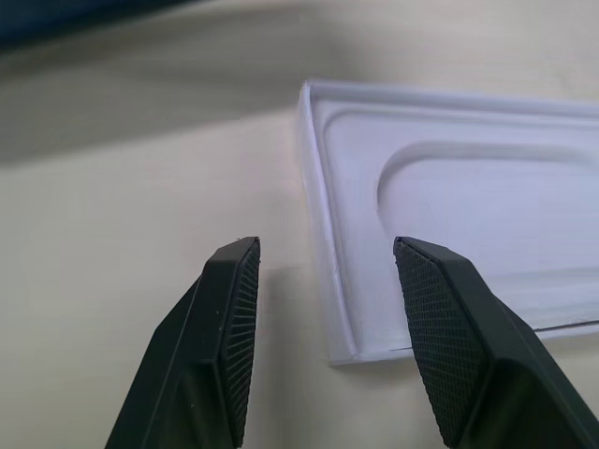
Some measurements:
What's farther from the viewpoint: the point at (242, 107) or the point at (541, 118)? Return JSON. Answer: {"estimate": "point at (541, 118)"}
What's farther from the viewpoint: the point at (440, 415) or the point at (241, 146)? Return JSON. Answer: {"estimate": "point at (241, 146)"}
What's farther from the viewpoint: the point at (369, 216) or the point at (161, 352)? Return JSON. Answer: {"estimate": "point at (369, 216)"}
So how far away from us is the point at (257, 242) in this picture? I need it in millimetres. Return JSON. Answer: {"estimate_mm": 102}
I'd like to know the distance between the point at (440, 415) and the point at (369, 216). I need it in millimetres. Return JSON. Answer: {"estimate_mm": 62}
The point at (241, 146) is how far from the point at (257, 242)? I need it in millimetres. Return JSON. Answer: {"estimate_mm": 40}
